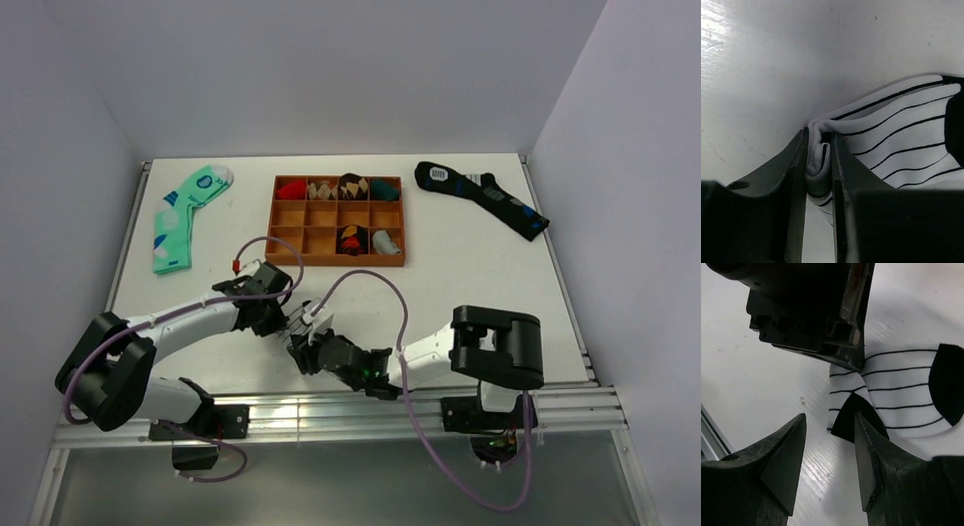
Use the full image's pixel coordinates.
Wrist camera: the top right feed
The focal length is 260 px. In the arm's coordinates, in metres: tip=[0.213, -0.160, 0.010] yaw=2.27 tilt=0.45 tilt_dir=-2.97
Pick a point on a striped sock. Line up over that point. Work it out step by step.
Striped sock: at (906, 134)
Spot straight below the gripper: (821, 136)
Offset right in the picture ≈ 0.054 m
Offset up in the picture ≈ -0.007 m
Picture right, in the arm's axes = (cos(yaw), sin(yaw)) = (cos(2.27), sin(2.27)) = (-0.644, 0.765)
Picture up, in the arm's axes = (-sin(yaw), cos(yaw)) = (-0.765, -0.644)
Move = offset right × picture right + offset up × picture up = 0.054 × (-0.644, 0.765) + (-0.007) × (-0.765, -0.644) = (-0.029, 0.046) m
New position = tip + move = (0.213, -0.160) + (-0.029, 0.046) = (0.184, -0.114) m
Distance to move = √((-0.029)² + 0.046²) = 0.054 m
Lined up before moving (within 0.02 m)? 0.054 ≥ 0.02, so no
